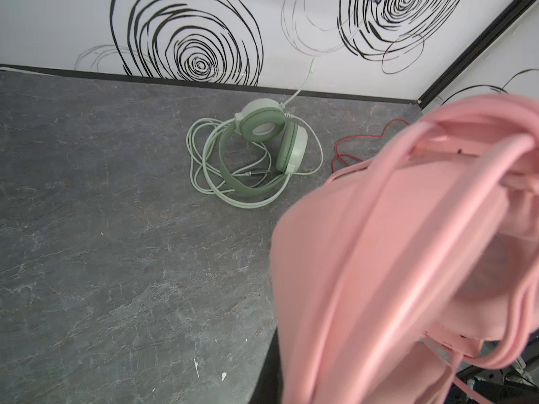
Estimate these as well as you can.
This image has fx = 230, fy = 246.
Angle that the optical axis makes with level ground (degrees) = 64 degrees
